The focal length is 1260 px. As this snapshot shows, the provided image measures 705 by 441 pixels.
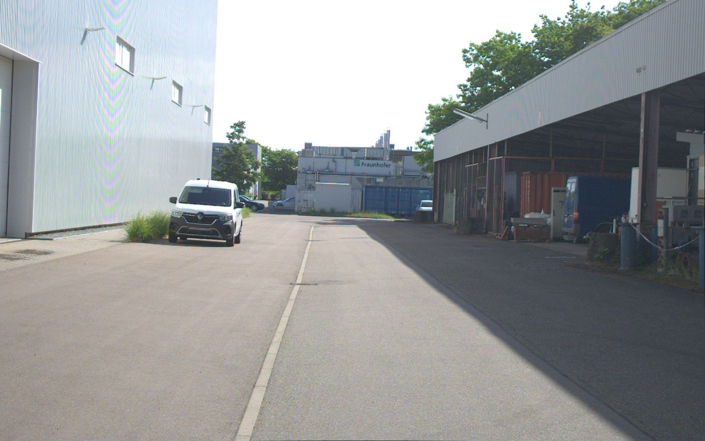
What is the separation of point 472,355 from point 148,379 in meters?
3.54

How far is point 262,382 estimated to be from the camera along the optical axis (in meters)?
10.3

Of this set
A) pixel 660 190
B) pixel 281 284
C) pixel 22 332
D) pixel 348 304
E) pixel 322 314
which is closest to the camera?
pixel 22 332

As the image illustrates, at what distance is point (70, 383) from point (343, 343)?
403 centimetres

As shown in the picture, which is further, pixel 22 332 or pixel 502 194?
pixel 502 194

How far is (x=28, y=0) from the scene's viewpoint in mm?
29023

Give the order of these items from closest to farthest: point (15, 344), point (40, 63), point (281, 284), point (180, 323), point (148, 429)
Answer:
point (148, 429)
point (15, 344)
point (180, 323)
point (281, 284)
point (40, 63)

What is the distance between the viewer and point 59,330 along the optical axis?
12897 millimetres

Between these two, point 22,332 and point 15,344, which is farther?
point 22,332

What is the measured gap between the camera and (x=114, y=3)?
3987 cm

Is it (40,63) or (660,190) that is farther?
(40,63)

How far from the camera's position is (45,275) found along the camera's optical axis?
66.3ft

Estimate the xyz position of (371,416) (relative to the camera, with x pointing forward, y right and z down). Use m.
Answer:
(8.86, 0.15, 1.40)

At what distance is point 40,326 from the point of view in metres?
13.1

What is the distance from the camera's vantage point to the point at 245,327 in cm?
1433

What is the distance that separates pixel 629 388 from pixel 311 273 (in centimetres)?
1595

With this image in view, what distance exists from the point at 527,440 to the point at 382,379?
285cm

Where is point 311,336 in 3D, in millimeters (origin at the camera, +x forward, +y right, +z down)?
(13672, -421, 1303)

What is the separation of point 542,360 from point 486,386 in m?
1.81

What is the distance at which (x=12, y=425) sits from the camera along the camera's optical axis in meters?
7.90

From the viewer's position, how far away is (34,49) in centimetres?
2971

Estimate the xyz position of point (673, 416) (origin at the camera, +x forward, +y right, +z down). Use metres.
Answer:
(8.90, 2.29, 1.41)

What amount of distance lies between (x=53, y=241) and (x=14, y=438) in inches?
930
